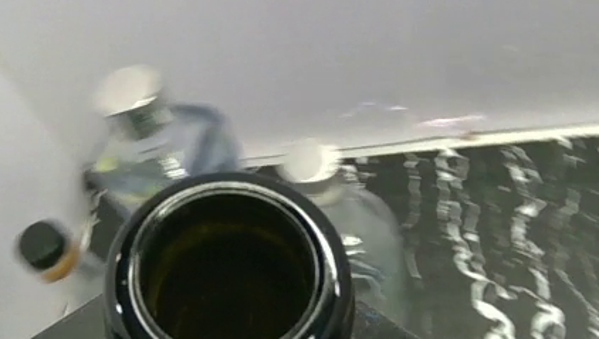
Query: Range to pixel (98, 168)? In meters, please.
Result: Approx. 0.330 meters
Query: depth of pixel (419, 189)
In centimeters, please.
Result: Approx. 60.1 centimeters
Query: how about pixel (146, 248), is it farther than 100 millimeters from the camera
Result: No
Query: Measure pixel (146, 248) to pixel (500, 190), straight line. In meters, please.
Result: Approx. 0.543 meters
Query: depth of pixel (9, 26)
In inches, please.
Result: Approx. 21.2 inches
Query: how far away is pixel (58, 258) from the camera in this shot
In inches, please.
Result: Approx. 12.9 inches
